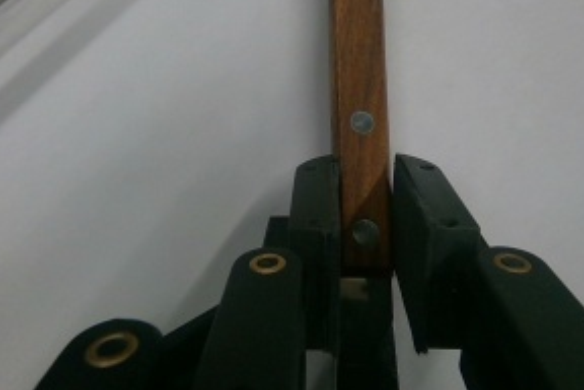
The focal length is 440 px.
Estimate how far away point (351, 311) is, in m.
0.083
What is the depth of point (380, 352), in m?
0.080
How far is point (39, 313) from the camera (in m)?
0.100
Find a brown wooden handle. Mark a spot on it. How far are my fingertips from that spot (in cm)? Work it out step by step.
Where the fingertips would meet: pixel (364, 190), depth ~ 11.2 cm
Brown wooden handle: pixel (357, 84), depth ~ 9.6 cm
Forward = object depth - fingertip depth = 9.6 - 11.2 = -1.6 cm
Right of the fingertips ~ -0.3 cm
Down from the fingertips ~ -2.4 cm
Total distance = sqrt(forward**2 + right**2 + down**2) = sqrt((-1.6)**2 + (-0.3)**2 + (-2.4)**2) = 2.9 cm
